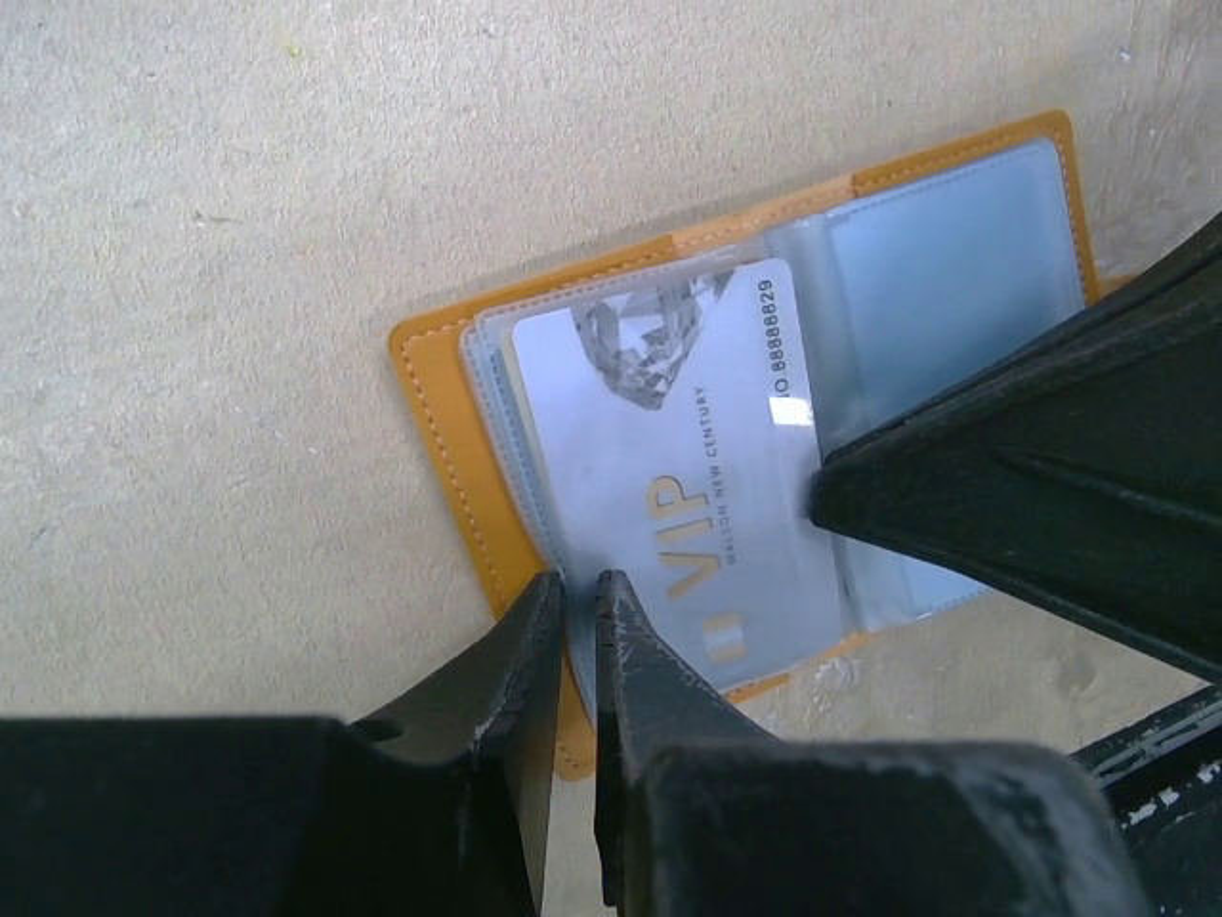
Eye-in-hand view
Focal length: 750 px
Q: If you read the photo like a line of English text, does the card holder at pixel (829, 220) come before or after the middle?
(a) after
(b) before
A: (a)
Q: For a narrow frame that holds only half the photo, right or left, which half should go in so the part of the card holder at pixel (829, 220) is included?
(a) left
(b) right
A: (b)
